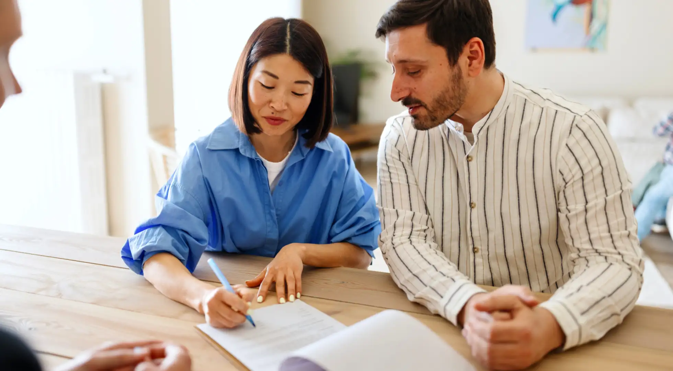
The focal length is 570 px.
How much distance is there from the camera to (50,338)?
0.97 m

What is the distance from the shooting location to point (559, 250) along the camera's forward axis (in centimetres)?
131

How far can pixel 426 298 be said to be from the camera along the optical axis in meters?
1.09

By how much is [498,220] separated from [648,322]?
1.23 feet

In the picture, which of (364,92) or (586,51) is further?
(364,92)

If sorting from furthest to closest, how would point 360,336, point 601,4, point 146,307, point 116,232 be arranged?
point 601,4 > point 116,232 > point 146,307 > point 360,336

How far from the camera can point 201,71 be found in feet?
12.3

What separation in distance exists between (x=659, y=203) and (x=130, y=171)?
3313 millimetres

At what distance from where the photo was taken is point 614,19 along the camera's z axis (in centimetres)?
478

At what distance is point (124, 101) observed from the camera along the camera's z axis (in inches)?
119

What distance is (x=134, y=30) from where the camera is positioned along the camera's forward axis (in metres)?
2.86

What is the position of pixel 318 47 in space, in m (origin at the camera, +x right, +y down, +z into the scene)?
(-0.04, -0.34, 1.40)

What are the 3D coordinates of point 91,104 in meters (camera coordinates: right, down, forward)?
(-1.29, -0.43, 2.99)

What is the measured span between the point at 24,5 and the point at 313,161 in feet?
7.00

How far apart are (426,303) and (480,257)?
309mm

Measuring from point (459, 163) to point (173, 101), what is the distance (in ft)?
7.10

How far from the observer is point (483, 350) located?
88 centimetres

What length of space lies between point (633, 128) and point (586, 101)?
0.47m

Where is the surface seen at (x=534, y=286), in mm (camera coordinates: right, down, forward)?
(473, 241, 1357)

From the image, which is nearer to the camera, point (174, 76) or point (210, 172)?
point (210, 172)

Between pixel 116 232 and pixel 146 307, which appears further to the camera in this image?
pixel 116 232

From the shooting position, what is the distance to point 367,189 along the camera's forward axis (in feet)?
5.28

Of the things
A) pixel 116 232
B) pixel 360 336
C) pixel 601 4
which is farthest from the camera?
pixel 601 4
